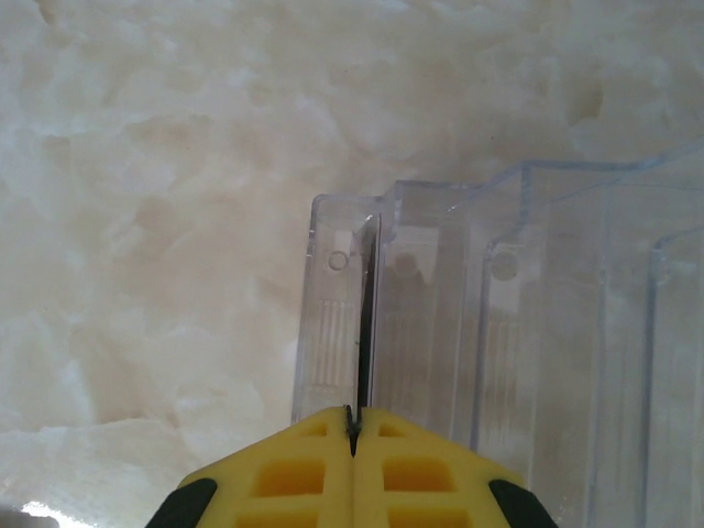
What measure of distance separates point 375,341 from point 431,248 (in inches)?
1.56

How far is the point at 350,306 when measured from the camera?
16.0 cm

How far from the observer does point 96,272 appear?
167 mm

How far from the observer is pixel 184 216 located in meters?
0.167

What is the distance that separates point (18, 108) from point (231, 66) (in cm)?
8.9

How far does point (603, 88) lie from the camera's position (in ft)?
0.533

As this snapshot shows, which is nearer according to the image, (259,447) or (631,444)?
(259,447)

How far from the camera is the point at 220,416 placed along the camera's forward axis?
0.161 metres

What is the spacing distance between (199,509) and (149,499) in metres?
0.130

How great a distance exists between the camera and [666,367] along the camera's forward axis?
0.506 feet

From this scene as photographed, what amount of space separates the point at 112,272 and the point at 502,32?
17.7 cm

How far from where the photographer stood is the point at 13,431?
0.164m

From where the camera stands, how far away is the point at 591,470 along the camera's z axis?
0.502 ft

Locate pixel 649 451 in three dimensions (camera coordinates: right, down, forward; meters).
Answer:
(0.106, 0.065, 0.153)

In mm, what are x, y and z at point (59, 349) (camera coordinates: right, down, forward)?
(-113, 31, 166)

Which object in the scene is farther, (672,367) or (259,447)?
(672,367)

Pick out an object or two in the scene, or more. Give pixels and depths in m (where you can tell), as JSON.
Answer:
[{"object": "thin dark rectangular credit card", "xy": [366, 347]}, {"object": "clear ribbed plastic box", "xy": [528, 331]}, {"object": "pale marble-pattern table", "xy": [133, 220], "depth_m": 0.168}]
